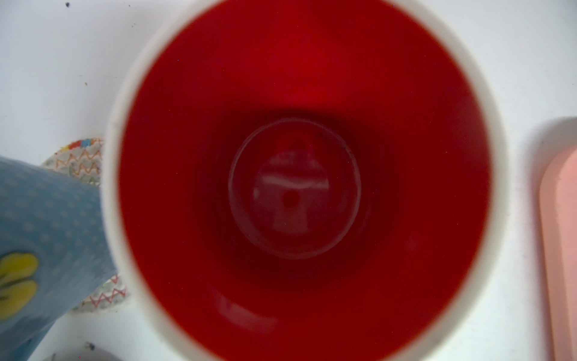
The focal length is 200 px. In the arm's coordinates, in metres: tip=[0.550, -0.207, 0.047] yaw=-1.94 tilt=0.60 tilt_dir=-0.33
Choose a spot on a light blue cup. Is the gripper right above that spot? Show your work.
Light blue cup: at (47, 233)
Where the gripper would land: (286, 271)
Error right in the image ≈ -0.085 m
Error up in the image ≈ 0.028 m
Image right, in the arm's axes = (cos(yaw), sin(yaw)) = (cos(-1.94), sin(-1.94)) = (-0.361, -0.933)
Image up, in the arm's axes = (-sin(yaw), cos(yaw)) = (0.933, -0.361)
Move = error right × image right + error up × image up = -0.085 × (-0.361, -0.933) + 0.028 × (0.933, -0.361) = (0.057, 0.069) m
Target = tip + move = (0.550, -0.207) + (0.057, 0.069) = (0.607, -0.138) m
Distance to move = √(0.057² + 0.069²) = 0.089 m
Lined up (within 0.02 m)? 0.089 ≥ 0.02, so no
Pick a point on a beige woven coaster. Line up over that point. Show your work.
Beige woven coaster: at (84, 160)
Where the gripper would land: (286, 271)
Error right in the image ≈ -0.132 m
Error up in the image ≈ 0.065 m
Image right, in the arm's axes = (cos(yaw), sin(yaw)) = (cos(-1.94), sin(-1.94)) = (-0.361, -0.933)
Image up, in the arm's axes = (-sin(yaw), cos(yaw)) = (0.933, -0.361)
Move = error right × image right + error up × image up = -0.132 × (-0.361, -0.933) + 0.065 × (0.933, -0.361) = (0.108, 0.100) m
Target = tip + move = (0.550, -0.207) + (0.108, 0.100) = (0.658, -0.107) m
Distance to move = √(0.108² + 0.100²) = 0.147 m
Lined up before the move (within 0.02 m)? 0.147 ≥ 0.02, so no
